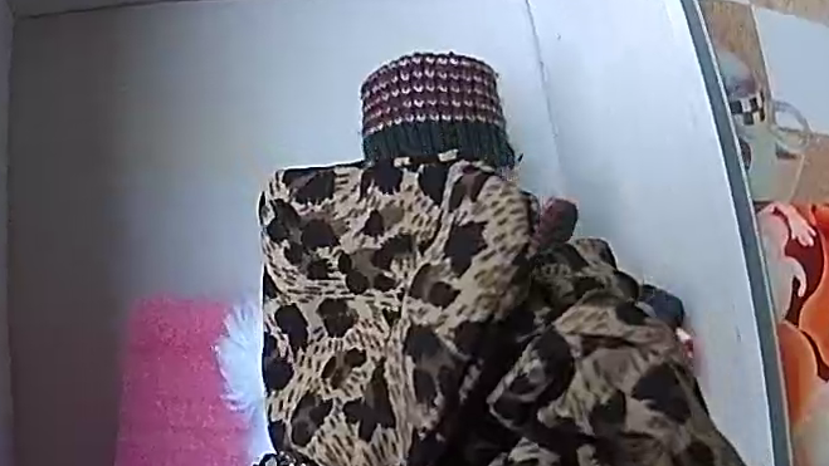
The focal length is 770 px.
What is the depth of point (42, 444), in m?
0.235
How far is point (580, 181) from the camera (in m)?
0.263
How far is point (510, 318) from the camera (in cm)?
9.9
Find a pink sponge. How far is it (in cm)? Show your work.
Location: (183, 438)
Edge pixels: (120, 409), (243, 418)
Size in pixels = √((243 - 120)² + (418 - 409)²) = 123 px
True size ≈ 3.6 cm
Distance from the camera = focal length · true size / size in pixels = 770 · 3.6 / 123 = 22.5 cm
